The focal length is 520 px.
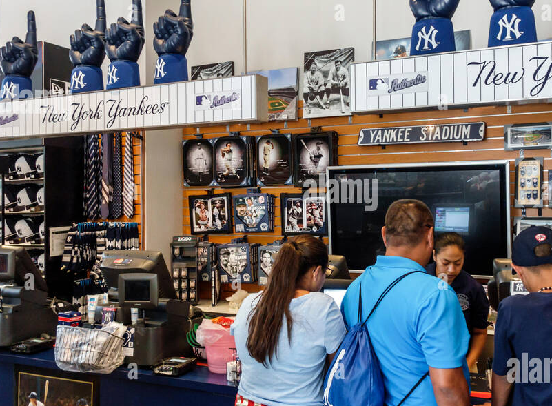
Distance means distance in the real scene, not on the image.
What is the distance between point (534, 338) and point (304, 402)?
94 cm

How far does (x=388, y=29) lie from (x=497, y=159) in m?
1.65

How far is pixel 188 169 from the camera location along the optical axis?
5773 millimetres

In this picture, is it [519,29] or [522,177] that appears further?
[522,177]

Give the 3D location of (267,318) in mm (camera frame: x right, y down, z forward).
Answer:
(-32, 460, 2071)

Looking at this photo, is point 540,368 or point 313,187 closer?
point 540,368

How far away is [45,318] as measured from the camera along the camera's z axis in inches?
150

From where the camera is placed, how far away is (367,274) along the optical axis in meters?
2.00

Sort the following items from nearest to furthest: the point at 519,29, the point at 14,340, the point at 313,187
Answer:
the point at 519,29 → the point at 14,340 → the point at 313,187

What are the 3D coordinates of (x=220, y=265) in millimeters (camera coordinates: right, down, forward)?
(-552, 649, 5448)

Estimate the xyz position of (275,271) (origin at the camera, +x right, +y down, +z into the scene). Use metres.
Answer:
(0.00, 0.28, 2.15)

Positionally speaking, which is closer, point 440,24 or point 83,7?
point 440,24

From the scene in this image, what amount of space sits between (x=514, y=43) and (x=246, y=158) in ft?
11.4

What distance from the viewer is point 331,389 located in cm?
187

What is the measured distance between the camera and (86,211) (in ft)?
18.1

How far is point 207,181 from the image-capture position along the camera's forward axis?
5658 millimetres

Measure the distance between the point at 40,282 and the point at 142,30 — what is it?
194 cm

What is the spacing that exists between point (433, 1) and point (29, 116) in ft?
9.36

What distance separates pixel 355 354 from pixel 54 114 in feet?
9.35

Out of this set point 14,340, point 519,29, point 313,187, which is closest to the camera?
point 519,29

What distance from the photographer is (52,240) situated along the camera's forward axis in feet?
17.4

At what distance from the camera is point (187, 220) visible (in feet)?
19.1

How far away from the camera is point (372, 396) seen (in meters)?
1.79
